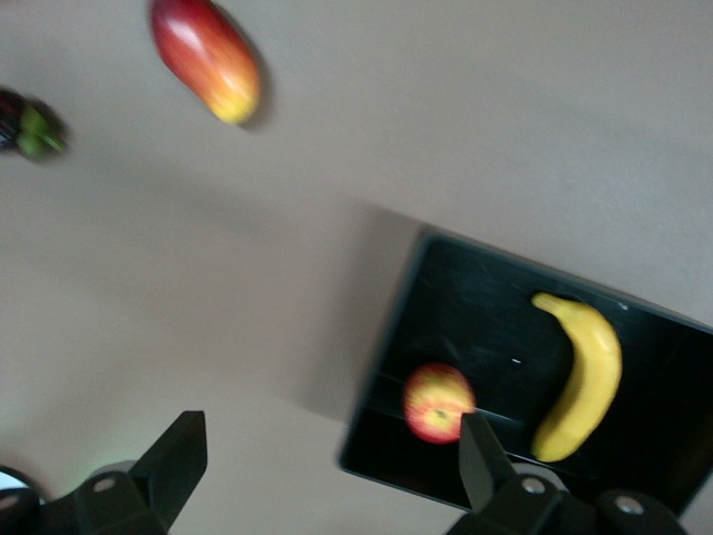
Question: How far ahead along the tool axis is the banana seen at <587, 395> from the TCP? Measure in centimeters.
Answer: Close to 26.2 cm.

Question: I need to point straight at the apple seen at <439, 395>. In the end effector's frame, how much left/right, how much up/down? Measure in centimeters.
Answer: Go 8.7 cm right and 7.9 cm down.

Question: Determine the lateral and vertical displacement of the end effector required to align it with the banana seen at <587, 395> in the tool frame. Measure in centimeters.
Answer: Move 24.0 cm right and 8.5 cm down.

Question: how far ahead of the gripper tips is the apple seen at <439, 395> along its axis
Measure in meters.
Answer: Approx. 0.248 m.

